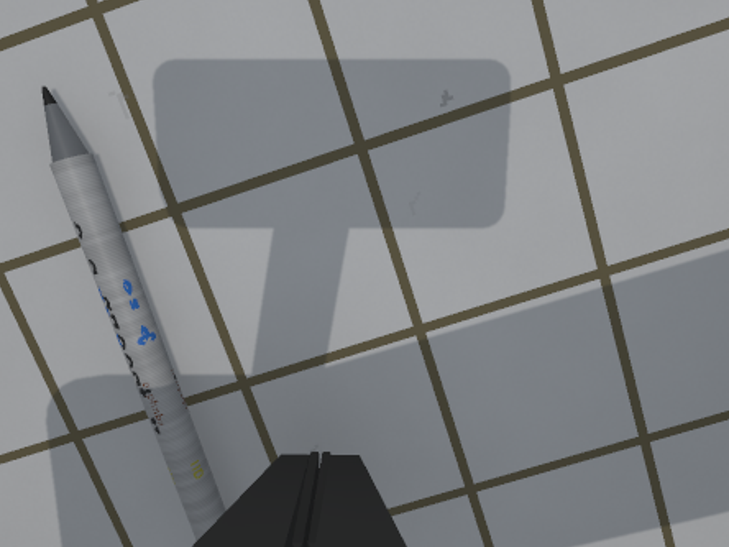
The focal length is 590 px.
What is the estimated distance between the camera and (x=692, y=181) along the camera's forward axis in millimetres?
123

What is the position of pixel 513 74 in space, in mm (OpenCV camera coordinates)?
(30, -40, 118)

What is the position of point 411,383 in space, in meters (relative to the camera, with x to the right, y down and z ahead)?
(0.010, 0.025, 0.132)

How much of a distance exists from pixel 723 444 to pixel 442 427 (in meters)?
0.07

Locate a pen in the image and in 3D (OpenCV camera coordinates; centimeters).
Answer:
[132, 319], at (-4.8, 1.0, 12.0)

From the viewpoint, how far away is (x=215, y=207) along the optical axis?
123 millimetres

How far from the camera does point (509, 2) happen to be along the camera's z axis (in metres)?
0.12

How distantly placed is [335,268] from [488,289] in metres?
0.03

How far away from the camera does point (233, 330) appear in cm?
12.9

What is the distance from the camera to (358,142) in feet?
0.40

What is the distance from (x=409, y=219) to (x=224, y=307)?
0.04m

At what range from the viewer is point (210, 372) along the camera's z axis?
131 mm

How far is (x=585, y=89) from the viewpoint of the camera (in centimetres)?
11.9

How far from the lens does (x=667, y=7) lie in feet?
0.38
